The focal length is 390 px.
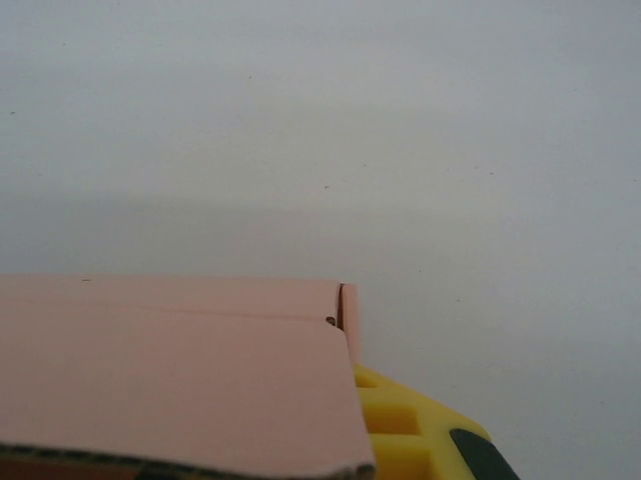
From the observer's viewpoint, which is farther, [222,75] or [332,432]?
[222,75]

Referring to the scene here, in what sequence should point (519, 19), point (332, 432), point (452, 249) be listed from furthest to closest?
point (519, 19) → point (452, 249) → point (332, 432)

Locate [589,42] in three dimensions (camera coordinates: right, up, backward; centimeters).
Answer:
(19.3, 14.3, -28.0)

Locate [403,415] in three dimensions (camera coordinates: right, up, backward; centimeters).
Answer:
(1.4, -3.2, -7.0)

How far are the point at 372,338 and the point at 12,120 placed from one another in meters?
0.274

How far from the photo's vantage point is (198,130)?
0.249 m

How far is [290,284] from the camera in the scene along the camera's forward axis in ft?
0.642

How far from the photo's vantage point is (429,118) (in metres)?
0.248

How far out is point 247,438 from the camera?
0.203 feet

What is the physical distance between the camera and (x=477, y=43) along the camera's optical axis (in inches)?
11.17

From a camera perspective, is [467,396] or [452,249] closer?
[467,396]

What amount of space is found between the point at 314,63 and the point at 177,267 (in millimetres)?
173

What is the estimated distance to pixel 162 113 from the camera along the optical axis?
257 millimetres

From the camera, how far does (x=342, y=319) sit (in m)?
0.188

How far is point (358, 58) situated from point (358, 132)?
0.072 metres

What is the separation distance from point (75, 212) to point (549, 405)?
260mm

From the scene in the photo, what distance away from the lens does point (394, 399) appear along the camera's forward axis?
0.074 m

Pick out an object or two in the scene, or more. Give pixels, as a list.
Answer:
- box (170, 370)
